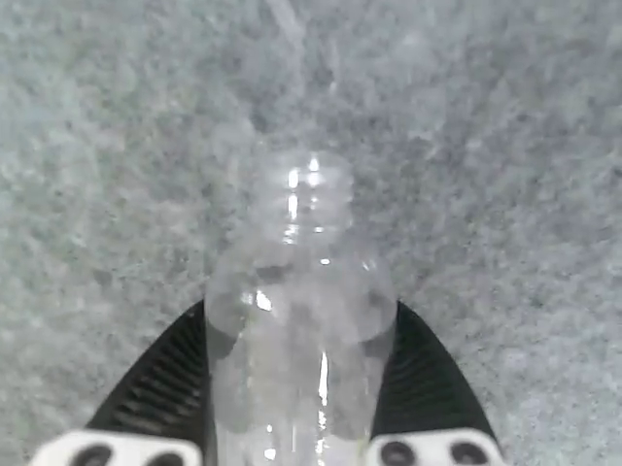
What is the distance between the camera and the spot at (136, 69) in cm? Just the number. 9.8
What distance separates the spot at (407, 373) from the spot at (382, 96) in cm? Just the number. 6.3
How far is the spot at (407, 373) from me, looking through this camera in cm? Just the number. 9.7
